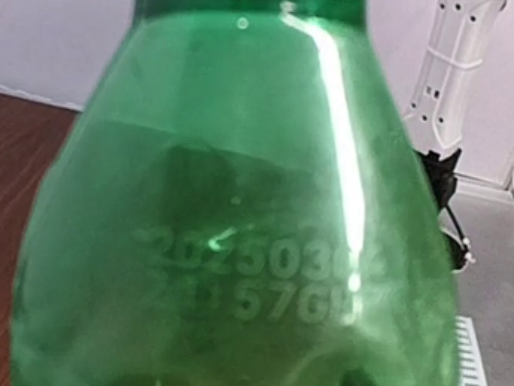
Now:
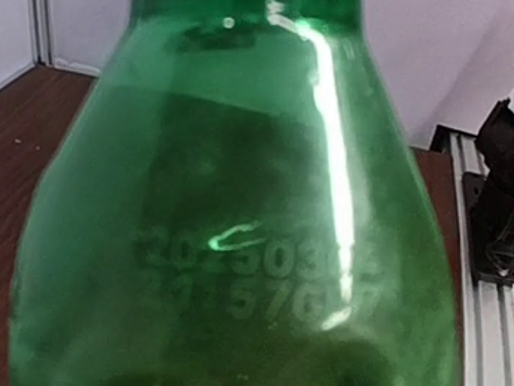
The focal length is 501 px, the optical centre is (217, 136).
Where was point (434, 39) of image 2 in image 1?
hidden
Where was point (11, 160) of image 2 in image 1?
out of view
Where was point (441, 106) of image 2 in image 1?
hidden
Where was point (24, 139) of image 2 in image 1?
out of view
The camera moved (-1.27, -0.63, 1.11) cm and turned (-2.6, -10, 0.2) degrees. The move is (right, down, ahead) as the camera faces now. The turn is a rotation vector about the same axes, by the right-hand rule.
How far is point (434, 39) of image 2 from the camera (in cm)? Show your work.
Same point in image 1: hidden, so can't triangulate
Depth ≈ 67.2 cm
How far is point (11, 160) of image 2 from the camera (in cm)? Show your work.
Same point in image 1: out of view, so can't triangulate
Depth ≈ 60.6 cm
